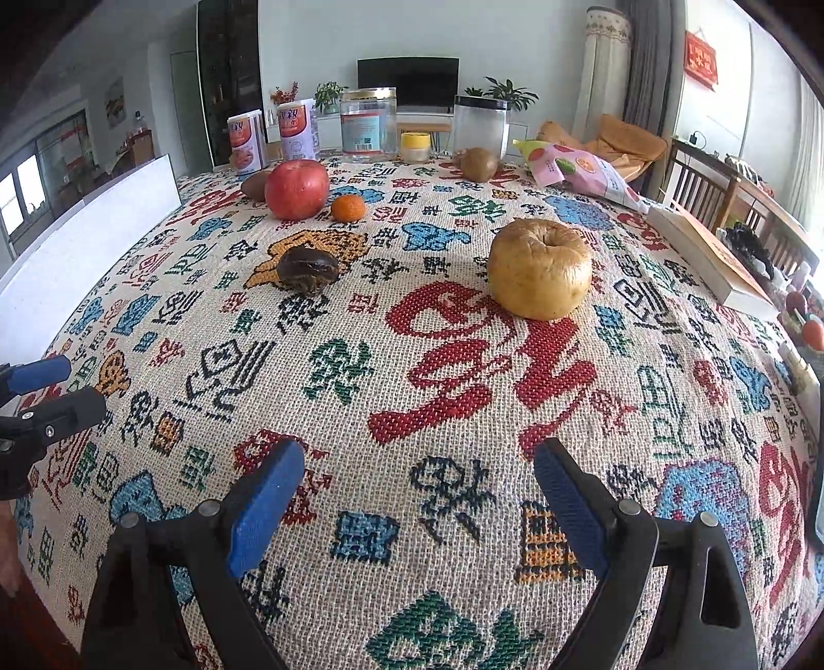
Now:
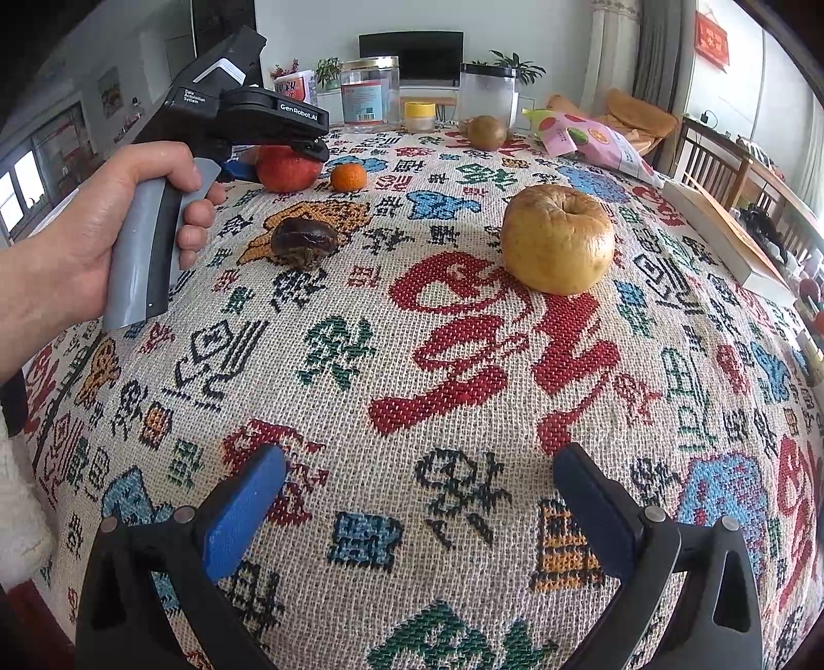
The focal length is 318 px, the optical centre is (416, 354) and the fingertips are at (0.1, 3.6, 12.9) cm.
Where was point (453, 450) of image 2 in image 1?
[443, 458]
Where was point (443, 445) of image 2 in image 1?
[434, 453]
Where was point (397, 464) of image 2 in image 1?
[394, 469]
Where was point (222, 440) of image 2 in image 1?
[232, 448]
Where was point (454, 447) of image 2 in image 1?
[444, 455]
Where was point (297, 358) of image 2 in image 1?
[303, 376]
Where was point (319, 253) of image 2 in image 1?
[321, 281]
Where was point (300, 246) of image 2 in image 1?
[305, 274]
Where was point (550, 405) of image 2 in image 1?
[531, 418]
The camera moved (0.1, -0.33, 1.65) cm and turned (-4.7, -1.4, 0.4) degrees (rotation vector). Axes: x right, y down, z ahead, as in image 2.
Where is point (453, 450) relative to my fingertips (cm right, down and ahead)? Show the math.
In image 1: (443, 458)
Lens distortion: small
With the camera's turn undone = (443, 458) rotated by (4.7, 1.4, -0.4) degrees = (451, 430)
Disparity in y = 430 − 450 = -20 px
Pixels from centre = 430 − 354 = 76 px
Depth = (focal length × move down − pixels from centre × move ahead) / disparity = (318 × (-0.33) − 76 × 1.65) / (-20) = (-104.94 − 125.4) / (-20) = -230.34 / (-20) = 11.5 cm
Right of the camera = (x − centre x) × depth / focal length = (453 − 416) × 11.5 / 318 = 1.3 cm
Down from the camera = (y − centre y) × depth / focal length = (450 − 354) × 11.5 / 318 = 3.5 cm
From the fingertips = (right, down, depth) − fingertips = (1.3, 3.5, 11.5) − (0.1, 3.6, 12.9) = (1.2, -0.1, -1.4) cm
Would closing now pinch that exact spot? yes
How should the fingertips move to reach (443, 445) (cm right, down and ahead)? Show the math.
In image 1: (434, 453)
Lens distortion: small
With the camera's turn undone = (434, 453) rotated by (4.7, 1.4, -0.4) degrees = (442, 425)
Disparity in y = 425 − 445 = -20 px
Pixels from centre = 425 − 354 = 71 px
Depth = (focal length × move down − pixels from centre × move ahead) / disparity = (318 × (-0.33) − 71 × 1.65) / (-20) = (-104.94 − 117.15) / (-20) = -222.09 / (-20) = 11.1 cm
Right of the camera = (x − centre x) × depth / focal length = (443 − 416) × 11.1 / 318 = 0.9 cm
Down from the camera = (y − centre y) × depth / focal length = (445 − 354) × 11.1 / 318 = 3.2 cm
From the fingertips = (right, down, depth) − fingertips = (0.9, 3.2, 11.1) − (0.1, 3.6, 12.9) = (0.8, -0.4, -1.8) cm
Would closing now pinch that exact spot? yes
